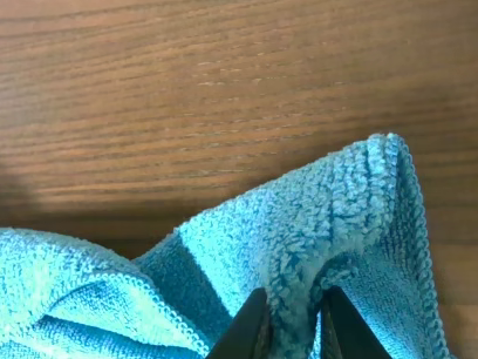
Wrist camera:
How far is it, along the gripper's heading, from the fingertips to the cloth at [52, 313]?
Close to 5.2 centimeters.

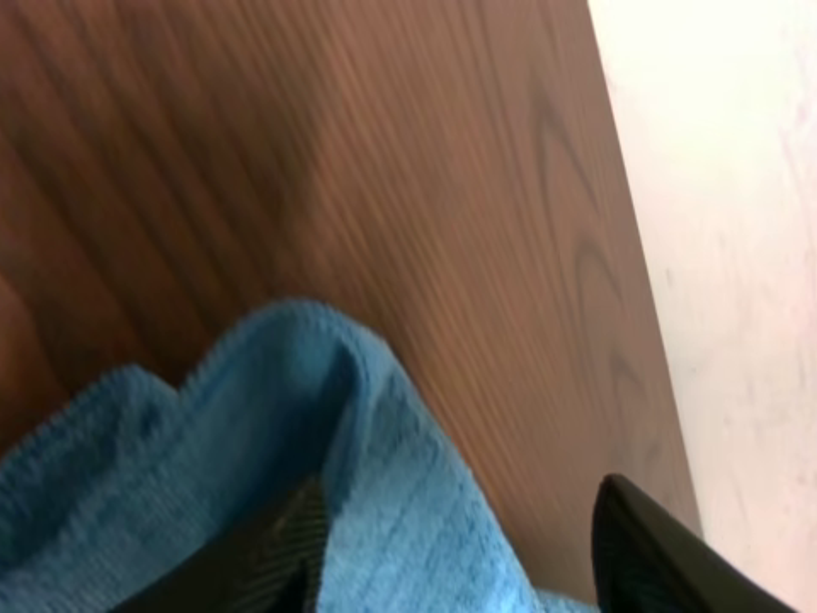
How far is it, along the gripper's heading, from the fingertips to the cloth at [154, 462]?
Close to 1.8 centimeters.

